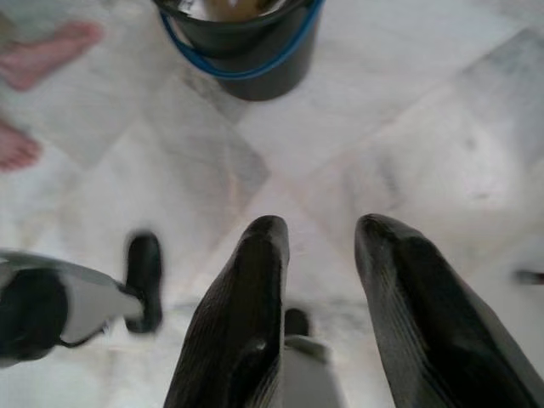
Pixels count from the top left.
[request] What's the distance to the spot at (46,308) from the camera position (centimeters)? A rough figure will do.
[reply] 35
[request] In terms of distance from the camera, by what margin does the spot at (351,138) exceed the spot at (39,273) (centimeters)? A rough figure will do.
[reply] 34
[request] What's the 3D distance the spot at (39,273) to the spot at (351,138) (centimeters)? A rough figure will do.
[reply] 56
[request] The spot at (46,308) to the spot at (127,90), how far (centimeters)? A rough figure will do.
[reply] 58
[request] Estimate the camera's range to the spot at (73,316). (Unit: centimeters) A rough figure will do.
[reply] 40
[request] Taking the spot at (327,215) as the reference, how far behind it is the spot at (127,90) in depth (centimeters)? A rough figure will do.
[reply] 11
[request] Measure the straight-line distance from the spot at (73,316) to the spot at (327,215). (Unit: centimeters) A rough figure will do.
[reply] 45
